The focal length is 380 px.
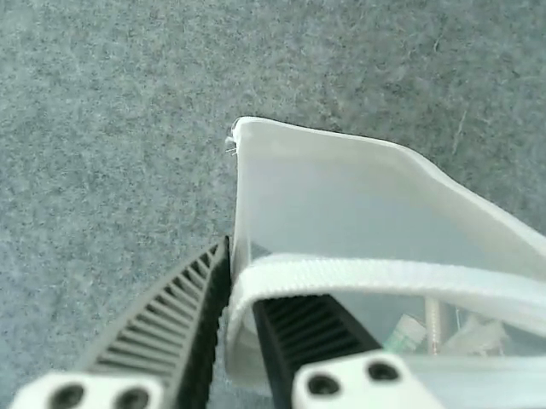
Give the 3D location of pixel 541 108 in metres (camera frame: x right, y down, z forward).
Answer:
(0.210, -0.077, 0.302)

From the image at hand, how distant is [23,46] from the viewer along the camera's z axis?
0.274 metres

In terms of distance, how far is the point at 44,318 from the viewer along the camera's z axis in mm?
270

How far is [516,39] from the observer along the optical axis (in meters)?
0.302

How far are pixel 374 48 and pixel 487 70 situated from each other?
0.299ft

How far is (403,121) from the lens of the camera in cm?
29.3

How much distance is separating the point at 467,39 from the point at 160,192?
261 mm

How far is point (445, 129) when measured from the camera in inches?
11.61

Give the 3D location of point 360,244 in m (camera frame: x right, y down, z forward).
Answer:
(0.062, 0.028, 0.273)

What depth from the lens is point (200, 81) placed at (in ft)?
0.925

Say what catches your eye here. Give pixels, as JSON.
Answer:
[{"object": "pouch", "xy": [341, 205]}]

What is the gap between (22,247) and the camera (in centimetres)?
27.0

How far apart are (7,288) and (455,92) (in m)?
0.357

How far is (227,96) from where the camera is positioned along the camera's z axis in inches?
11.15

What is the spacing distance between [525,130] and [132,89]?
0.982 ft
